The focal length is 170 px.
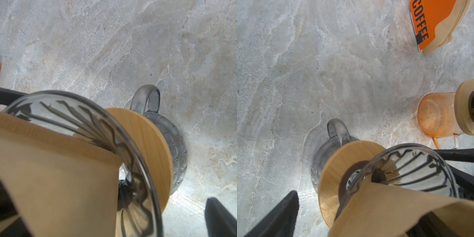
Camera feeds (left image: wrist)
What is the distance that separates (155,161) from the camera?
0.416 feet

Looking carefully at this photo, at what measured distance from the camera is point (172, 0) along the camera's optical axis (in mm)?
226

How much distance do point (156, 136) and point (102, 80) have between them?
17.6 centimetres

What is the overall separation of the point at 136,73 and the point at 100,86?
64 mm

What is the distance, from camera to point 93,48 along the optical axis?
0.938 ft

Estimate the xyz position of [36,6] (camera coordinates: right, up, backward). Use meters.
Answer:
(-0.154, 0.205, -0.347)

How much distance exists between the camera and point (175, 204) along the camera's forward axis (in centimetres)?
22.2

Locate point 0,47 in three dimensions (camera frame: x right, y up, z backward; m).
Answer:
(-0.241, 0.141, -0.390)

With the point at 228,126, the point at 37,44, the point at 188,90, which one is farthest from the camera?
the point at 37,44

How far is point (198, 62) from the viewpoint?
209 millimetres

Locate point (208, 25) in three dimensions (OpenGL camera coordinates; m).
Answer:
(0.122, 0.118, -0.204)

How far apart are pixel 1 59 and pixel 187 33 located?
0.374 m

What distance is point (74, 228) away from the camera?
0.082 meters

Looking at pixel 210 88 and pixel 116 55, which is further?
pixel 116 55

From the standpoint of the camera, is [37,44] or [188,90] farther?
[37,44]

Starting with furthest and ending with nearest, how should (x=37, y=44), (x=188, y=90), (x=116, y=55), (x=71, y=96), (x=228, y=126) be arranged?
(x=37, y=44) > (x=116, y=55) > (x=188, y=90) > (x=228, y=126) > (x=71, y=96)

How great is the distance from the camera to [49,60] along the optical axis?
0.328 metres

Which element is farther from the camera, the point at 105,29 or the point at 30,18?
the point at 30,18

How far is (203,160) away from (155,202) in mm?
174

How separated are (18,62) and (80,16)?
0.158m

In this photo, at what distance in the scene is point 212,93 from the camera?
201 mm

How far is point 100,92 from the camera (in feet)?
0.912

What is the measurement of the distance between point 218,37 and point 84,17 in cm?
22.0
